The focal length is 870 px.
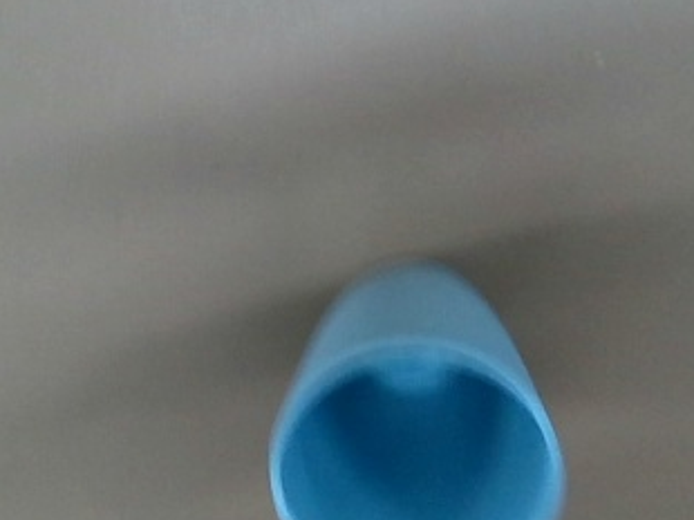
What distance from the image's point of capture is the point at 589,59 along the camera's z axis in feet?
0.989

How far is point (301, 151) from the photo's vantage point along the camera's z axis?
0.318 metres

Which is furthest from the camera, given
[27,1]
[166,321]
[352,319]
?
[166,321]

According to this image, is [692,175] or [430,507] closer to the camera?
[430,507]

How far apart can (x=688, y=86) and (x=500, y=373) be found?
0.130m

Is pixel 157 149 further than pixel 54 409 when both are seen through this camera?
No

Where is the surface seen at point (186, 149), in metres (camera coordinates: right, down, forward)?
(-0.059, -0.041, 0.321)

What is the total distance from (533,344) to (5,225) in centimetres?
21.0

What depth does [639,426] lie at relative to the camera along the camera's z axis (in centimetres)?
34.9

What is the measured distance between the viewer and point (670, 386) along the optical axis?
34.2cm

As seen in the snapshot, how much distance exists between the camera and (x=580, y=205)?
0.319 meters

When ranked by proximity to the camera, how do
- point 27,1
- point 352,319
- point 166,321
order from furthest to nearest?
point 166,321, point 27,1, point 352,319

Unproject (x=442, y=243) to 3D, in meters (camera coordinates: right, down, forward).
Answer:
(0.036, -0.006, 0.327)

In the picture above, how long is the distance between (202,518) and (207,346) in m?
0.082

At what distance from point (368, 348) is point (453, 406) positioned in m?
0.091

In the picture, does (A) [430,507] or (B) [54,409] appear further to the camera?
(B) [54,409]

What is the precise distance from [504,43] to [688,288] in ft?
0.384

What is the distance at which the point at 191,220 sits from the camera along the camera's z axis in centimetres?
33.0

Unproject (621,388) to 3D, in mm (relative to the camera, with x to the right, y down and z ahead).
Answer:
(109, 51, 343)

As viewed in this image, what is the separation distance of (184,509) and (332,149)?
17.1 centimetres

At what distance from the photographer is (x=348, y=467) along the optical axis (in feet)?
0.977

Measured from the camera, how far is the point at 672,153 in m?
0.311

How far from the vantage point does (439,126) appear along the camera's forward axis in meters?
0.312
